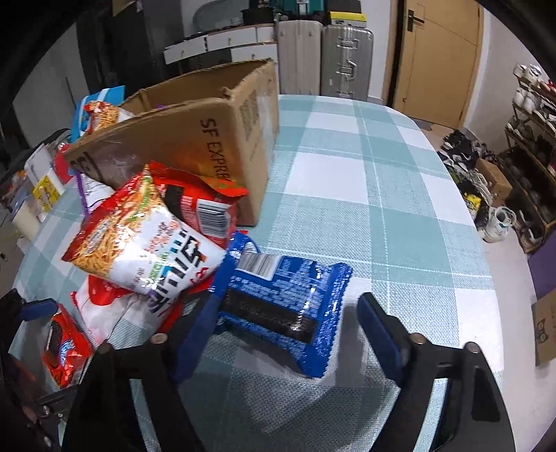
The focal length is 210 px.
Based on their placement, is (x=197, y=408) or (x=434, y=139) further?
(x=434, y=139)

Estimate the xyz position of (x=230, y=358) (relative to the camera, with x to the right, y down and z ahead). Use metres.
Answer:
(-0.038, 0.079, 0.124)

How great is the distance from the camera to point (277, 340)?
4.00 inches

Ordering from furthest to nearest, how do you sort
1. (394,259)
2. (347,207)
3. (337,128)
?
1. (337,128)
2. (347,207)
3. (394,259)

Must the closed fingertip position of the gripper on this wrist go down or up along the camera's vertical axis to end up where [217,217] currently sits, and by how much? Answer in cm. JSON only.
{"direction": "up", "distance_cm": 5.1}

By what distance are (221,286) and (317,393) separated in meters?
0.09

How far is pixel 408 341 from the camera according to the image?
0.228 feet

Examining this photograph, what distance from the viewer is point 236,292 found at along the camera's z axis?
0.11 meters

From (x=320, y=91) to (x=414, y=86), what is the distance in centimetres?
99.3

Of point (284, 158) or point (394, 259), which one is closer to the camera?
point (394, 259)

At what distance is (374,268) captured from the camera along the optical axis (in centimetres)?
16.1

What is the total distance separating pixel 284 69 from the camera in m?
1.34

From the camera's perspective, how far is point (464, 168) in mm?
1043

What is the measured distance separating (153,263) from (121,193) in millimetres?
54

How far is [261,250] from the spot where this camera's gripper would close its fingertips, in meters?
0.06

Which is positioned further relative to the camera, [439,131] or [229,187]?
[439,131]

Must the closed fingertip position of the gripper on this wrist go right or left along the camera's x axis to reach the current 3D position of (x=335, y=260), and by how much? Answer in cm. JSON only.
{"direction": "right", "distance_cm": 3.6}

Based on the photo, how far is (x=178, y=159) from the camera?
128 mm

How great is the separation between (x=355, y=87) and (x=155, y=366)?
1908 millimetres

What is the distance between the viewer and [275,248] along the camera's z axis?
17.5 cm

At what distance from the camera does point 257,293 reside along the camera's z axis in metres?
0.11

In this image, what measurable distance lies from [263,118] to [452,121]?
2.61 metres

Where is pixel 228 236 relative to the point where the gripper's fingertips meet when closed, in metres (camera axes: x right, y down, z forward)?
(-0.044, -0.040, 0.021)

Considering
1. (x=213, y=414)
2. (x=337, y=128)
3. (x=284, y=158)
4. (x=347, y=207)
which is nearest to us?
(x=213, y=414)

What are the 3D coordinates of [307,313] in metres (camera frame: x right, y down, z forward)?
(0.010, 0.037, 0.106)

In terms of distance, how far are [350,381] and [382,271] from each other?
8.8 centimetres

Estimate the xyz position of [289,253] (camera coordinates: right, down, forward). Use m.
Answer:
(0.001, 0.011, 0.172)
